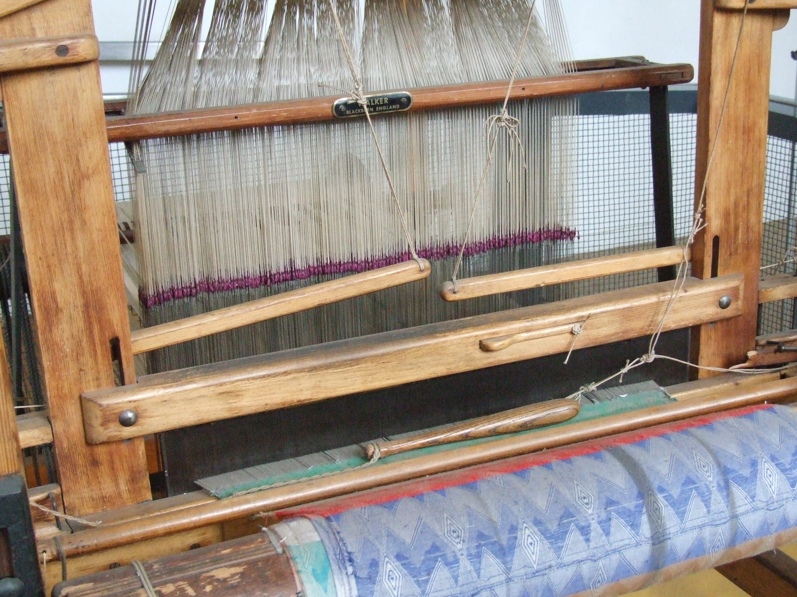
[request] Tell me the actual length of the wooden batten at 397,356. Measure in metres. Round it. Leave out the unit.
[reply] 0.8
[request] Between the blue patterned fabric at 566,525 and the metal nameplate at 373,104, which is further from where the shot was taken?
[reply] metal nameplate
[request] So how long's the metal nameplate at 373,104? Measure in metres. Round it. Leave out the unit.
[reply] 0.1
[request] Can you measure the wooden batten at 397,356 to the blue patterned fabric at 566,525? Measure in metres. Round it. Leave out the unit.
[reply] 0.3
[request] For this image, determine the depth of the wooden batten at 397,356. Measure in metres. Round it. Leave out the unit.
[reply] 1.7
